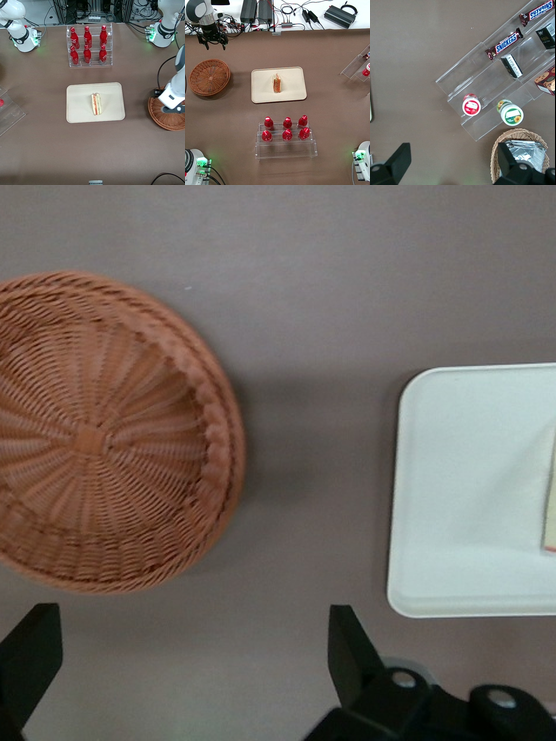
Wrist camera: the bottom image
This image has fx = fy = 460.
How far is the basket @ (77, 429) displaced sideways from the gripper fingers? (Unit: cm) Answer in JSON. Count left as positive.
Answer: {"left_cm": 13.4}
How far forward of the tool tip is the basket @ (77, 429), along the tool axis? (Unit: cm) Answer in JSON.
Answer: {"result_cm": 28.2}
